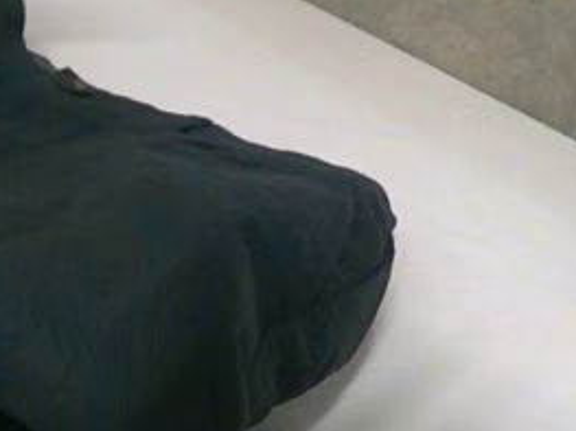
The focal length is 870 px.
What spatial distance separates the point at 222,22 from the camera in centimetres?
73.2

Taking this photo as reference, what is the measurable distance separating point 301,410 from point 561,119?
0.471 meters

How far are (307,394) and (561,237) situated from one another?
262 mm

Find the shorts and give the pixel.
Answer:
[112, 333]

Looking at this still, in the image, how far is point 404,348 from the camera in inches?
15.15

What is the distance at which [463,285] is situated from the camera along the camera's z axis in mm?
449

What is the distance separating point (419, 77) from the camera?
747 millimetres

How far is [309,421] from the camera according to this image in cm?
33.0

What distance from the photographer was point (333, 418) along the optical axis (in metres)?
0.334

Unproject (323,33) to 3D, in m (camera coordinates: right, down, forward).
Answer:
(0.032, -0.164, 0.780)

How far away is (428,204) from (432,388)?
0.603ft

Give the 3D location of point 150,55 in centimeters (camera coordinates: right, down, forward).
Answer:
(-9.9, -11.5, 62.0)

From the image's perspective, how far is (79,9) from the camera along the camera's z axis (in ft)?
2.157

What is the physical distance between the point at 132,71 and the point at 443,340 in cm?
30.1

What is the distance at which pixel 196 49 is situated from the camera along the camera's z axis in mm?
661
